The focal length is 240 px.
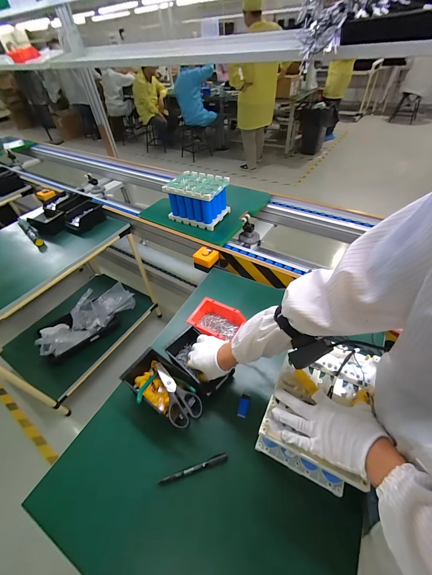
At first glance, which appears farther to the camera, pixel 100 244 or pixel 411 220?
pixel 100 244

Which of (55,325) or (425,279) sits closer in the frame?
(425,279)

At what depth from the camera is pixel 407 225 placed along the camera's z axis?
262mm

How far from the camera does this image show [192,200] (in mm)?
1080

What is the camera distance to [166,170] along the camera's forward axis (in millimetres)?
1846

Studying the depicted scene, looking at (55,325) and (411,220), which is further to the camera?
(55,325)

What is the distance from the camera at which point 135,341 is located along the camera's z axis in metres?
1.847

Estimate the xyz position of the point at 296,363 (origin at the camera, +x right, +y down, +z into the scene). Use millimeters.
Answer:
(141, 133, 425)

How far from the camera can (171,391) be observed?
596mm

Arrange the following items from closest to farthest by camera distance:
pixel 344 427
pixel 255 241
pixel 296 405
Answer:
pixel 344 427
pixel 296 405
pixel 255 241

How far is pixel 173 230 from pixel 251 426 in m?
0.894

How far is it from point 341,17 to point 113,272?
251.0 centimetres

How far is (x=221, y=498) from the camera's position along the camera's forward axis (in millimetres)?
491

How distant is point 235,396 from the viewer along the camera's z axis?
0.623 metres

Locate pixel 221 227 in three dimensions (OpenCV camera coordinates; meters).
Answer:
(0.026, -0.291, 1.173)

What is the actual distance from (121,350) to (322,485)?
5.140 ft

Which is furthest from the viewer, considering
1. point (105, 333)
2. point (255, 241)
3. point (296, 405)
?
point (105, 333)

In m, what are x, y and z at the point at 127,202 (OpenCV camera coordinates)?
(-0.912, -0.881, 2.501)

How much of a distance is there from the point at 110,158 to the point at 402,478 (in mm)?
2651

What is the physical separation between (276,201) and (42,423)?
1.822 meters

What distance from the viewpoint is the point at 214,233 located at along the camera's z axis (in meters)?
1.125

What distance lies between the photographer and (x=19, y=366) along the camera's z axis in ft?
4.804

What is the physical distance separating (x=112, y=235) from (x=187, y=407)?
1058 millimetres
